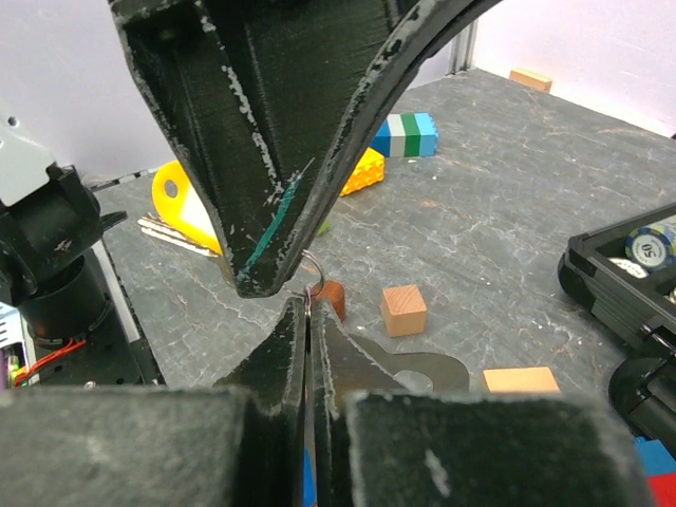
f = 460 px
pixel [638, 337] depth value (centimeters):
32.6
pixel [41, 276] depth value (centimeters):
30.3
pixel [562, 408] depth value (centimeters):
3.3
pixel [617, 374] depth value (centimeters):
32.9
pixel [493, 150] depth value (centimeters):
61.6
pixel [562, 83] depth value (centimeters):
76.1
